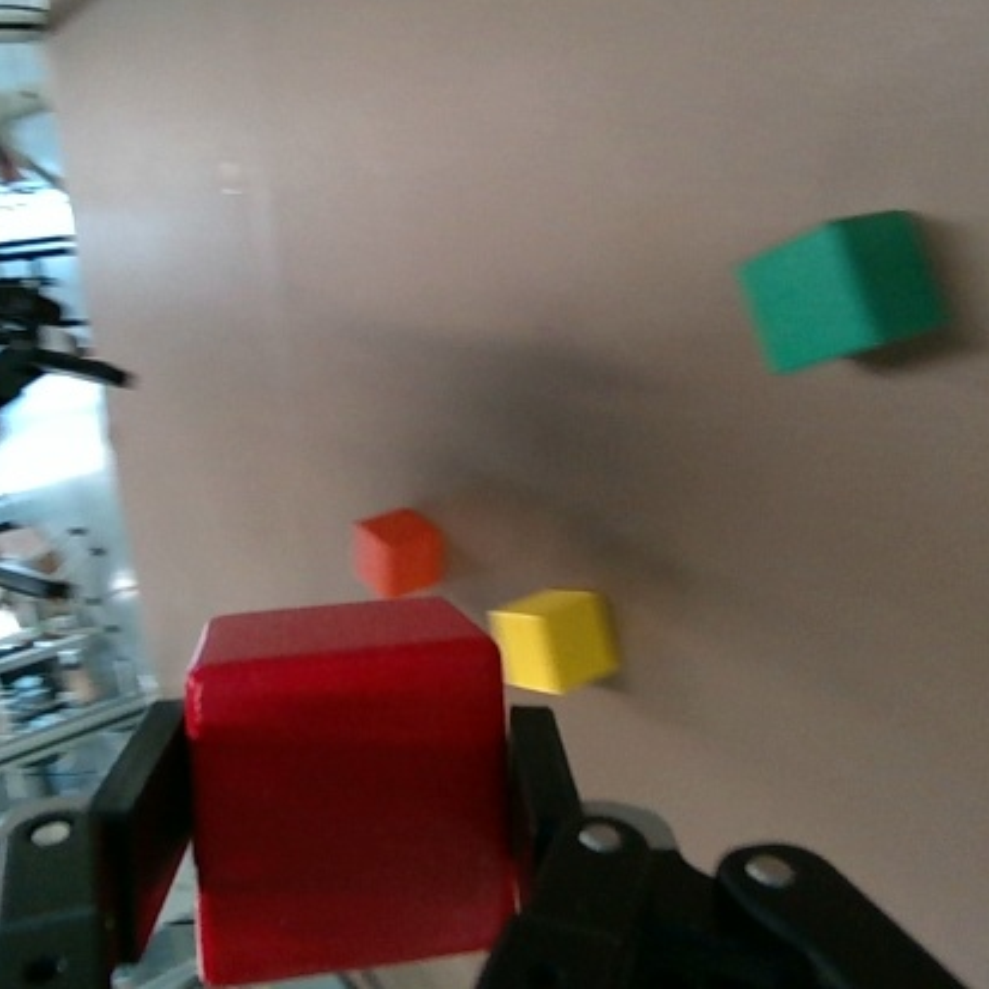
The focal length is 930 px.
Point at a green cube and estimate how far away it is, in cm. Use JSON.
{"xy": [848, 288], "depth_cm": 34.3}
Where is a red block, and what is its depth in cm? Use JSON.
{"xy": [401, 547], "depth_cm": 72.0}
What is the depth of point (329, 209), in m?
0.774
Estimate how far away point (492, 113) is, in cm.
57.3
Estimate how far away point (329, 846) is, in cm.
14.4
